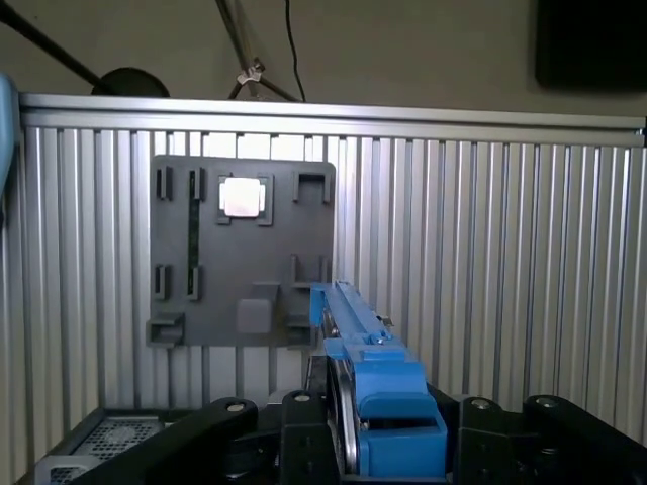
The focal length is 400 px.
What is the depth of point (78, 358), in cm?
44.4
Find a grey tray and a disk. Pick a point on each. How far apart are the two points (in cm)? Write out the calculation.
Grey tray: pixel (217, 288), depth ≈ 45.1 cm
Disk: pixel (354, 334), depth ≈ 16.6 cm
Offset in the image plane ≈ 13.2 cm
Depth offset = 45.1 − 16.6 = 28.5 cm
Straight-line distance = √(offset in the image plane² + depth offset²) = √(13.2² + 28.5²) = 31.4 cm
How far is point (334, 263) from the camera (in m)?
0.471
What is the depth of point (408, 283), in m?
0.478
